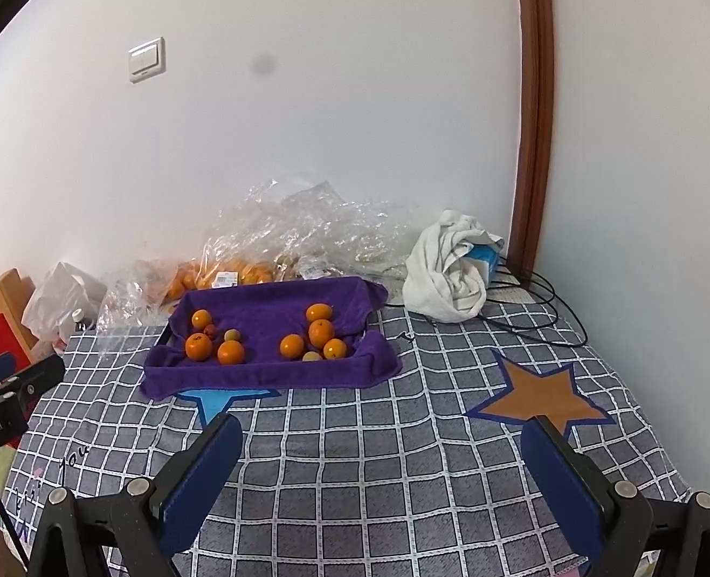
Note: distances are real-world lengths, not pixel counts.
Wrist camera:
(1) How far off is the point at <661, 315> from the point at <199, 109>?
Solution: ~34 inches
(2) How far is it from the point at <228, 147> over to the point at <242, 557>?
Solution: ~27 inches
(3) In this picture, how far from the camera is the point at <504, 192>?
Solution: ~27 inches
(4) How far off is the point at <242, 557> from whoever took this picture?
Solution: ~9 inches
